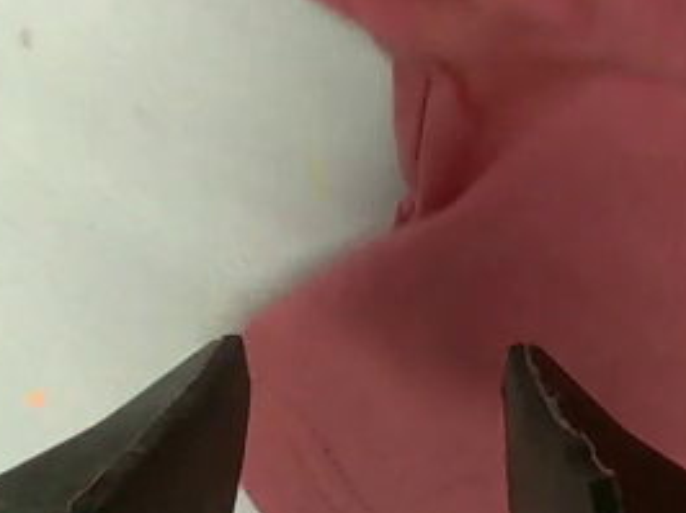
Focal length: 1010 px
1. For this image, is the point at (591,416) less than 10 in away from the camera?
yep
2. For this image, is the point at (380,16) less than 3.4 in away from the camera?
nope
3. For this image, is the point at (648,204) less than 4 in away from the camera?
nope
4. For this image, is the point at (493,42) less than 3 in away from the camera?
nope
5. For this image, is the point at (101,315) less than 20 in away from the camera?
yep
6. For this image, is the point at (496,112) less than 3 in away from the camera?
nope
